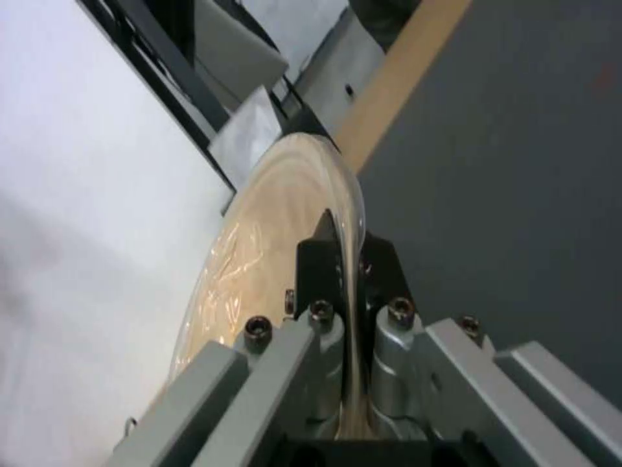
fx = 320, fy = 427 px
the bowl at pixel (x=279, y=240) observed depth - 18.7 centimetres
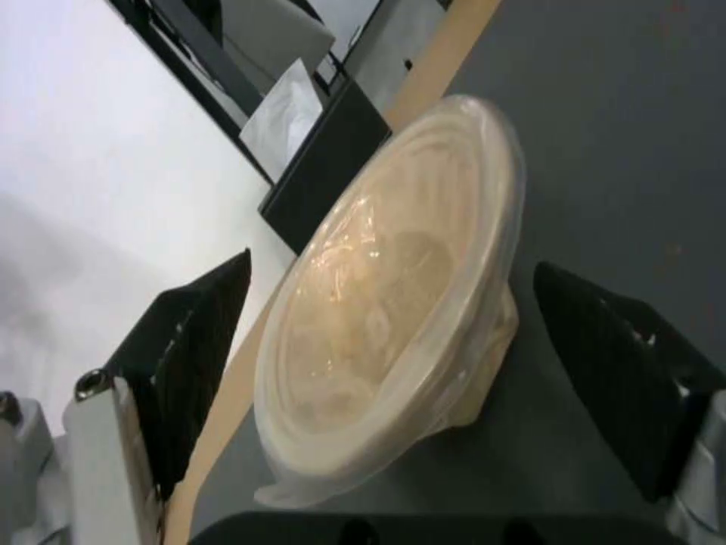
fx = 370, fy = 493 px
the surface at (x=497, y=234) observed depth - 9.9 centimetres
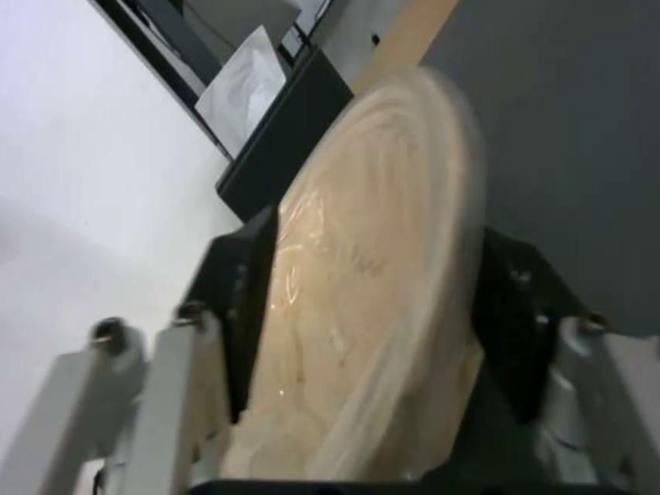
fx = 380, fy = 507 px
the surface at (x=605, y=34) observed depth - 19.5 centimetres
